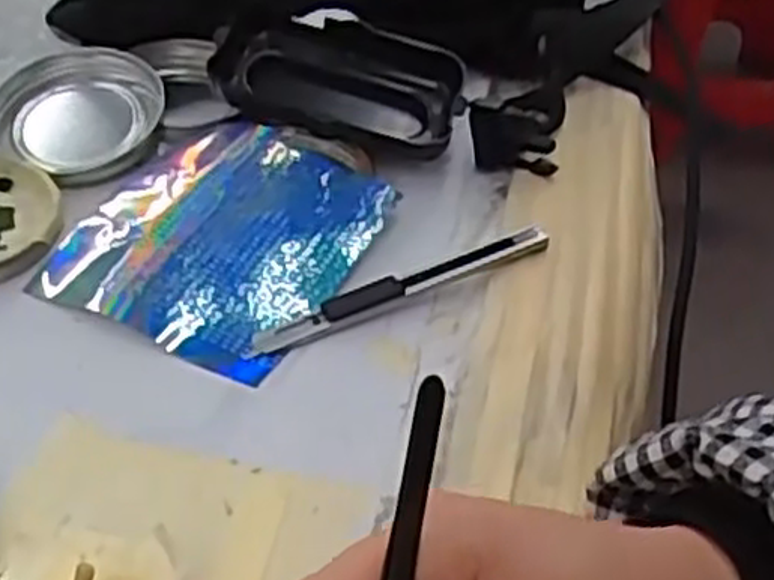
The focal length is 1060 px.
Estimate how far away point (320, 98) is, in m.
0.459
